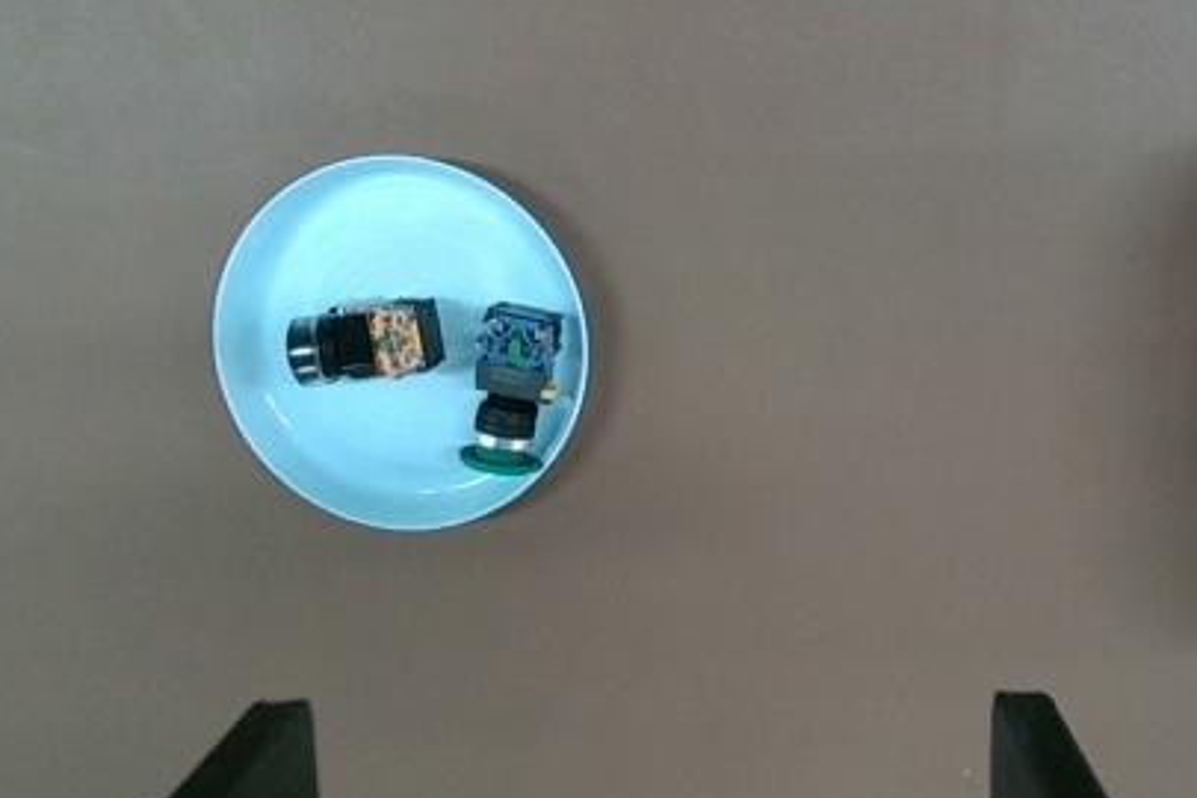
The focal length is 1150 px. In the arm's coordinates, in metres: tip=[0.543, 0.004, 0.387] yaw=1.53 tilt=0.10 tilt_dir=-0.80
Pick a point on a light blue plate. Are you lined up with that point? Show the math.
Light blue plate: pixel (373, 226)
Where the gripper would land: (770, 281)
Gap right in the image ≈ -0.193 m
Gap up in the image ≈ 0.029 m
Image right, in the arm's axes = (cos(yaw), sin(yaw)) = (cos(1.53), sin(1.53)) = (0.041, 0.999)
Image up, in the arm's axes = (-sin(yaw), cos(yaw)) = (-0.999, 0.041)
Move = gap right * image right + gap up * image up = -0.193 * (0.041, 0.999) + 0.029 * (-0.999, 0.041) = (-0.037, -0.192) m
Target = tip + move = (0.543, 0.004) + (-0.037, -0.192) = (0.506, -0.188) m
Length of the move = sqrt((-0.037)^2 + (-0.192)^2) = 0.196 m
Lined up (within 0.02 m)? 0.196 >= 0.02, so no
